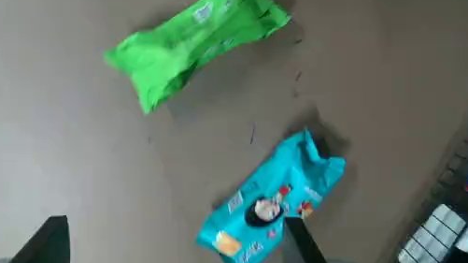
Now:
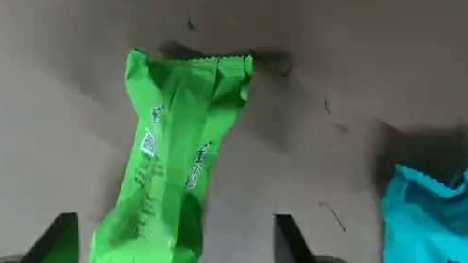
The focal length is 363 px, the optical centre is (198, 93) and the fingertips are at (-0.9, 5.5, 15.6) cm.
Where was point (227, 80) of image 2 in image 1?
[268, 18]
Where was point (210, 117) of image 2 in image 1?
[248, 28]
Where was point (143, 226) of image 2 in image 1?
[175, 48]
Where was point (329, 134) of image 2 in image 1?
[286, 91]
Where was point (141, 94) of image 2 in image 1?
out of view
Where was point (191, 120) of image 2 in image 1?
[239, 22]
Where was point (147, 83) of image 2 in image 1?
out of view
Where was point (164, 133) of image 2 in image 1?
[225, 15]
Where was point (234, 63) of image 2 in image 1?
[279, 13]
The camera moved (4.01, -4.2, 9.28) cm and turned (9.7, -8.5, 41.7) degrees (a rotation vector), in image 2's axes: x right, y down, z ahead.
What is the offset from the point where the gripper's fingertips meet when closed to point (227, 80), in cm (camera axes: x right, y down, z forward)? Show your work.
Same point in image 1: (268, 18)
Lens distortion: small
Corrected for the turn = (268, 18) rotated by (-9.7, 8.5, -41.7) degrees = (271, 28)
Shift in y = 28 - 80 = -52 px
Pixels from centre = 28 - 93 = -65 px
Depth = (focal length × move down - pixels from centre × move ahead) / shift = (363 × (-4.2) - (-65) × 9.28) / (-52) = (-1524.6 - (-603.2)) / (-52) = -921.4 / (-52) = 17.7 cm
Right of the camera = (x - centre x) × depth / focal length = (227 - 198) × 17.7 / 363 = 1.4 cm
Down from the camera = (y - centre y) × depth / focal length = (80 - 93) × 17.7 / 363 = -0.6 cm
From the fingertips = (right, down, depth) - fingertips = (1.4, -0.6, 17.7) - (-0.9, 5.5, 15.6) = (2.3, -6.1, 2.1) cm
If I closed now, would that point be between the fingertips? no
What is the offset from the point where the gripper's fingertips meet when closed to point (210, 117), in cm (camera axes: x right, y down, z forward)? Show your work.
Same point in image 1: (248, 28)
Lens distortion: small
Corrected for the turn = (248, 28) rotated by (-9.7, 8.5, -41.7) degrees = (263, 49)
Shift in y = 49 - 117 = -68 px
Pixels from centre = 49 - 93 = -44 px
Depth = (focal length × move down - pixels from centre × move ahead) / shift = (363 × (-4.2) - (-44) × 9.28) / (-68) = (-1524.6 - (-408.32)) / (-68) = -1116.28 / (-68) = 16.4 cm
Right of the camera = (x - centre x) × depth / focal length = (210 - 198) × 16.4 / 363 = 0.5 cm
Down from the camera = (y - centre y) × depth / focal length = (117 - 93) × 16.4 / 363 = 1.1 cm
From the fingertips = (right, down, depth) - fingertips = (0.5, 1.1, 16.4) - (-0.9, 5.5, 15.6) = (1.4, -4.4, 0.8) cm
If I closed now, would that point be between the fingertips? no
